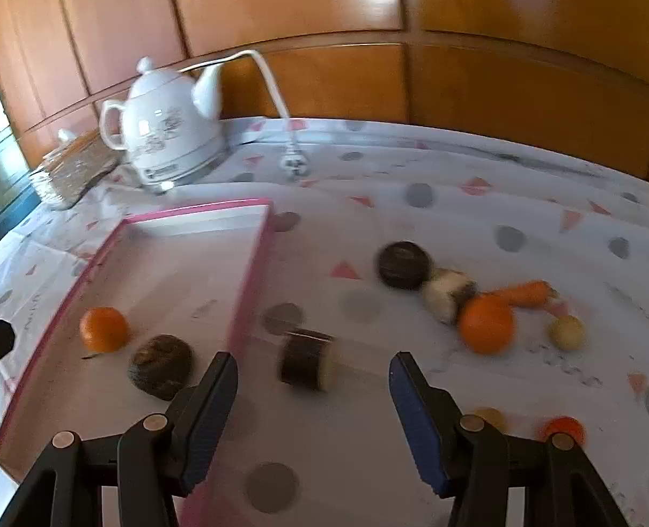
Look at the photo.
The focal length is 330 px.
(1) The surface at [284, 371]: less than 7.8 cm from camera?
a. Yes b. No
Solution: b
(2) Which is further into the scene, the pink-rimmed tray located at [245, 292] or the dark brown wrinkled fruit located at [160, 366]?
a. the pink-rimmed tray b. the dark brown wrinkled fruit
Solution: a
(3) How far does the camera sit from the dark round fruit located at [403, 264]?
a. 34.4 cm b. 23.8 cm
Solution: b
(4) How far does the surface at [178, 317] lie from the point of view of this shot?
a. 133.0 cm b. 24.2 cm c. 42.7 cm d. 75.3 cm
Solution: b
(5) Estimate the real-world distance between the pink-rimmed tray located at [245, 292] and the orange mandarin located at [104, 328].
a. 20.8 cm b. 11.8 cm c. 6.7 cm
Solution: b
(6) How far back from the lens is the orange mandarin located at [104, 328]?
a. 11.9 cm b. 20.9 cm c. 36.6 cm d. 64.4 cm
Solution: b
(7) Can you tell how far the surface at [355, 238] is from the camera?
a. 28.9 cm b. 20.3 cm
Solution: a
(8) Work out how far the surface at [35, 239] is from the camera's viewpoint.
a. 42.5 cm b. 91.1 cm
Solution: a
